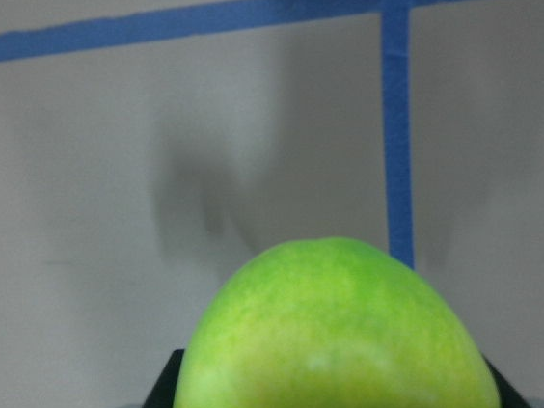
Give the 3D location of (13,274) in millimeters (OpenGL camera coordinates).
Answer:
(-110, -30, -195)

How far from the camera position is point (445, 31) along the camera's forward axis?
0.16 meters

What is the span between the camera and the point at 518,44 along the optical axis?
0.524 ft

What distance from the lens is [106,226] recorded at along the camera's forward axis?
0.19 m

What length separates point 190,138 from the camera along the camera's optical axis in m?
0.17

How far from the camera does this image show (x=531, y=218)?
0.590ft

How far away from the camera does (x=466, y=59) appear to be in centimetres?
16.2

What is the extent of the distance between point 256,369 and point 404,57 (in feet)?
0.39

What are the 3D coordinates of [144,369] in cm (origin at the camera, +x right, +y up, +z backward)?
(-5.9, -7.6, -20.8)

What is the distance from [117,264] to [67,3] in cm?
10.2

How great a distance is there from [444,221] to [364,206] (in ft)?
0.11

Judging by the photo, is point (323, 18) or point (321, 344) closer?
point (321, 344)

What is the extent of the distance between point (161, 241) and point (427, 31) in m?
0.13

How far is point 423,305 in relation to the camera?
0.407 ft

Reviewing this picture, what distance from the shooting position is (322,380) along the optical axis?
0.353 feet

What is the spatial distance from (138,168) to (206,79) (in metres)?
0.04

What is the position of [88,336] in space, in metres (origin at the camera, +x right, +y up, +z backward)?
(-0.082, -0.059, -0.203)

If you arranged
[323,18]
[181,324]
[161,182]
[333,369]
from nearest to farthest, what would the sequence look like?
[333,369], [323,18], [161,182], [181,324]

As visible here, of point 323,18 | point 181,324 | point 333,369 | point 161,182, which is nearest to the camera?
point 333,369

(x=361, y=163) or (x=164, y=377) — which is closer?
(x=164, y=377)

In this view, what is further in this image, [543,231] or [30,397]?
[30,397]

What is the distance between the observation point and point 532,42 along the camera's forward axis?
0.522 ft

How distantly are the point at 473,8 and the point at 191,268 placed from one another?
0.15m
